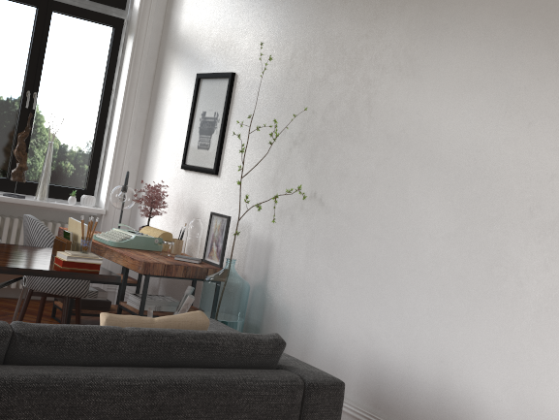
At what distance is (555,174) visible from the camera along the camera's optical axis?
391 cm

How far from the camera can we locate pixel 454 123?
4.54 metres

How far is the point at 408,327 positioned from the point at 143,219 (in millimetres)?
3773

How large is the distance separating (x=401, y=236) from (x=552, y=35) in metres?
1.41

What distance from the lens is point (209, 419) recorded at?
3.27m

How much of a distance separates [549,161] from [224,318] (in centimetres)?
257

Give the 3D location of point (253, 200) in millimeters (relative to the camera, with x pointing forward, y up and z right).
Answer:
(6255, 71, -186)

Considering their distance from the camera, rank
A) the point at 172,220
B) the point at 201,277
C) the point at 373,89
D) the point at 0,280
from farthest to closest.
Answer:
1. the point at 172,220
2. the point at 201,277
3. the point at 373,89
4. the point at 0,280

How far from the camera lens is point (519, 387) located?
12.9 ft

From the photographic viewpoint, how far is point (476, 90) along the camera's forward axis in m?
4.43

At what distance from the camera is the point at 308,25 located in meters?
5.92

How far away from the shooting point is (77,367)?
3.12 m

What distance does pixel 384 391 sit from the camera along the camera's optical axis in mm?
4763

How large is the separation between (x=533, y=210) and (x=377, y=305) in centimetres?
124

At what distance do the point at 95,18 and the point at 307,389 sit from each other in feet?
17.9

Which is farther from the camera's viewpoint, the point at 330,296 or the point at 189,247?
the point at 189,247

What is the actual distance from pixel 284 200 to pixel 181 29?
255 centimetres

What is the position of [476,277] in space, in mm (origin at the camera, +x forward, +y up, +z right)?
(4269, -342, 989)

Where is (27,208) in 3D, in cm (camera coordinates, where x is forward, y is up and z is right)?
(804, 2, -227)

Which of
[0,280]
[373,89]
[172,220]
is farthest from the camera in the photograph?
[172,220]

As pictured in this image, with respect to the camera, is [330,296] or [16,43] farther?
[16,43]

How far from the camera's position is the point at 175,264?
5944 millimetres
